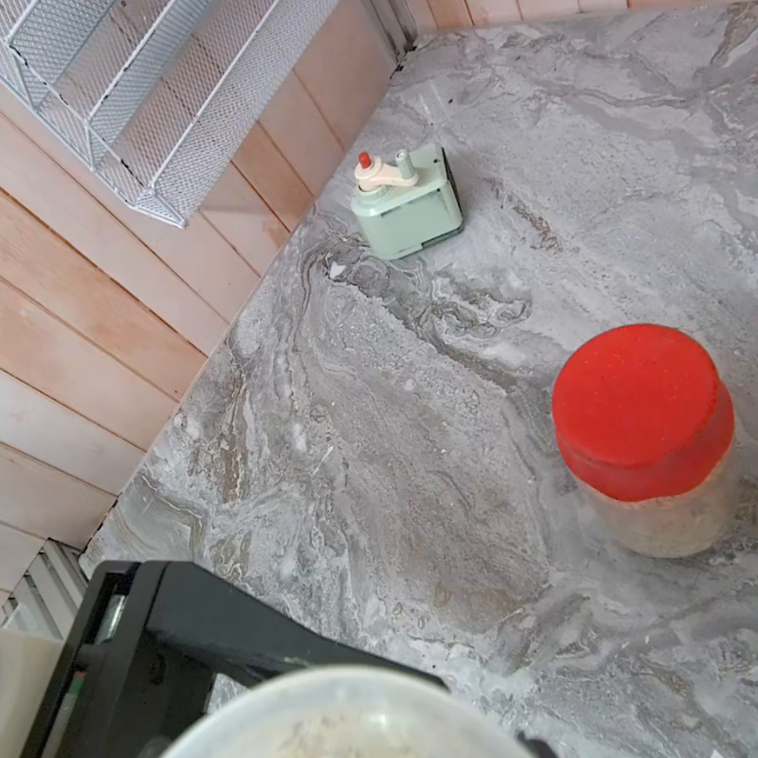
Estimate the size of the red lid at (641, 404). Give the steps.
Physical span ≈ 7.0 cm
Opposite edges: (628, 325), (657, 496)
Span in the image = √((657 - 628)² + (496 - 325)²) = 173 px
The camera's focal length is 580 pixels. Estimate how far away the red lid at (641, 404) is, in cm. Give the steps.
Distance = focal length × physical span / span in the image = 580 × 7.0 / 173 = 23.5 cm
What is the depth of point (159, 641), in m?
0.156
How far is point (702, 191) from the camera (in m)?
0.414
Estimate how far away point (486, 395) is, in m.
0.442
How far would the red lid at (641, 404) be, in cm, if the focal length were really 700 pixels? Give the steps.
Distance = focal length × physical span / span in the image = 700 × 7.0 / 173 = 28.3 cm
